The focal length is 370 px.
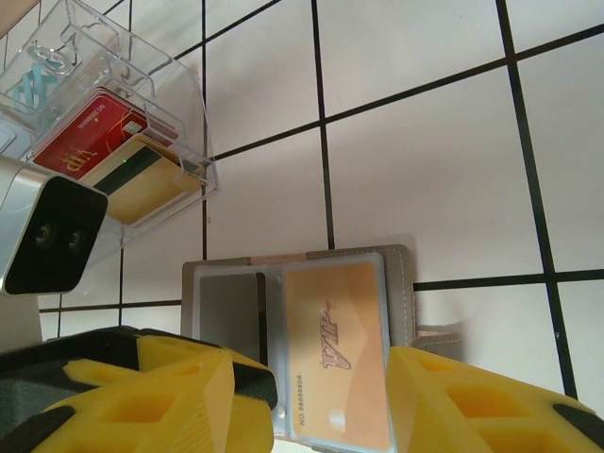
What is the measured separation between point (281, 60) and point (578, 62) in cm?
16.2

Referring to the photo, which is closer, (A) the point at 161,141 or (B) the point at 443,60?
(B) the point at 443,60

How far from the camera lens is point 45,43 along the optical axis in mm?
237

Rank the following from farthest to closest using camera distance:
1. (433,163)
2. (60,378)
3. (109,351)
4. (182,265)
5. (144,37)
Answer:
(144,37) → (182,265) → (433,163) → (109,351) → (60,378)

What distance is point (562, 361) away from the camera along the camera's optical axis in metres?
0.14

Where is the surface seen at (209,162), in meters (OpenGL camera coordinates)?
(-0.066, 0.048, -0.264)

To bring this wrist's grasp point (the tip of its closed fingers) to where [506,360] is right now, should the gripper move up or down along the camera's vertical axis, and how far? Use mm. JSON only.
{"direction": "down", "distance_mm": 21}

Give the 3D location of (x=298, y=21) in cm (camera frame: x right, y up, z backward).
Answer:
(-0.2, 13.6, -24.1)

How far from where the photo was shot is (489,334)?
0.525 feet

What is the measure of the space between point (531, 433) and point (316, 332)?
0.14 meters

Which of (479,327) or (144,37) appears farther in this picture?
(144,37)

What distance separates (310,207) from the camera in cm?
21.8

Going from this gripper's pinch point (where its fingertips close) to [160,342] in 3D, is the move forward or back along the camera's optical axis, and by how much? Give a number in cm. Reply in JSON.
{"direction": "forward", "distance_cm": 6.1}

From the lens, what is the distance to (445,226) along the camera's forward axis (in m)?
0.18

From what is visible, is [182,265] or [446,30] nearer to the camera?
[446,30]

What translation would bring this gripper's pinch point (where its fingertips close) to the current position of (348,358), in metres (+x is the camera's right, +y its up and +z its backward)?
(0.021, -0.027, -0.087)

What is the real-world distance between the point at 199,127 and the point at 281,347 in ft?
0.56

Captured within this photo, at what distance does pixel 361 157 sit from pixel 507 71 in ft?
0.26

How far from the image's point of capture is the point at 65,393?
0.09 meters

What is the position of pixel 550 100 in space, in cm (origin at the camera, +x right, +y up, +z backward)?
(10.7, 5.6, -15.9)

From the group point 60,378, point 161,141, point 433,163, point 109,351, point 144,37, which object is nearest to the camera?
point 60,378

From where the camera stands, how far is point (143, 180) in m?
0.26

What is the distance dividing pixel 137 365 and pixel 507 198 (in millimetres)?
172

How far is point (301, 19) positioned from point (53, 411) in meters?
0.25

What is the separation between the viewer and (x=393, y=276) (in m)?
0.18

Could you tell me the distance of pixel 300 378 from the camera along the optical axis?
0.639 ft

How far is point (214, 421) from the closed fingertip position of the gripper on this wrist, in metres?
0.03
